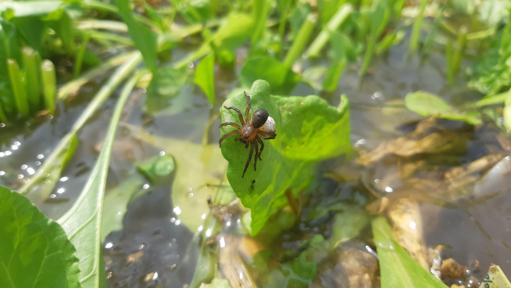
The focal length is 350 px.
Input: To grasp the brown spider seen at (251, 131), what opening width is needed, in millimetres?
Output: 13 mm
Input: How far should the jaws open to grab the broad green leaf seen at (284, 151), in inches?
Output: Just about 1.4 in.
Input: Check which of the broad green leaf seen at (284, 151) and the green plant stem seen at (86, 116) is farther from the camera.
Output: It's the green plant stem.
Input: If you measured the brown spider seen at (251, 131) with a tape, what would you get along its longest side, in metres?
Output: I'd say 0.019 m.
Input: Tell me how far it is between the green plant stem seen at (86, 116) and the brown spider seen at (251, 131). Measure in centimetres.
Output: Around 7.0 cm, point to point.
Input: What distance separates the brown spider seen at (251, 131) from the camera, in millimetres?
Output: That's 85 mm.
